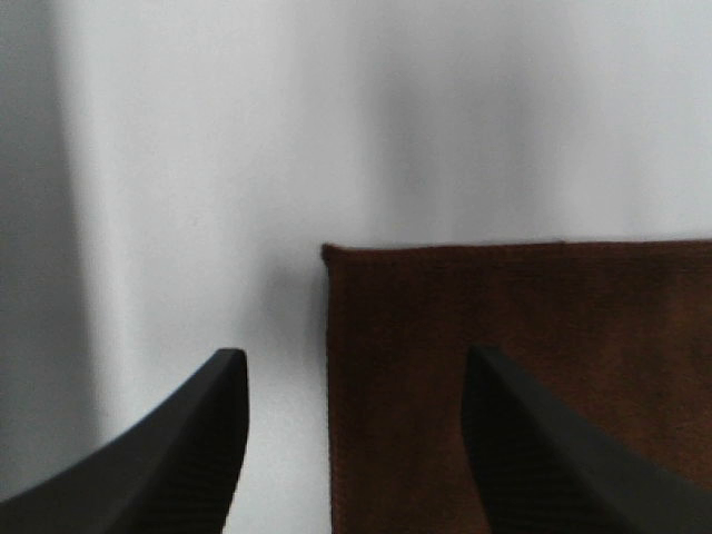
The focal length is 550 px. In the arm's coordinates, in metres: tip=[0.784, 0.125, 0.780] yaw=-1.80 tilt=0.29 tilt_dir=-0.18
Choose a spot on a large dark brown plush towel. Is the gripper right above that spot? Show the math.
Large dark brown plush towel: at (606, 322)
Spot straight below the gripper: (353, 331)
Gap right in the picture: about 0.078 m
Gap up in the picture: about 0.005 m
Picture right, in the arm's axes = (cos(yaw), sin(yaw)) = (cos(-1.80), sin(-1.80)) = (-0.227, -0.974)
Picture up, in the arm's axes = (-sin(yaw), cos(yaw)) = (0.974, -0.227)
Move = gap right * picture right + gap up * picture up = 0.078 * (-0.227, -0.974) + 0.005 * (0.974, -0.227) = (-0.013, -0.077) m
Goal = tip + move = (0.784, 0.125) + (-0.013, -0.077) = (0.771, 0.048) m
Length of the move = sqrt((-0.013)^2 + (-0.077)^2) = 0.078 m
Lined up (within 0.02 m)? 0.078 >= 0.02, so no
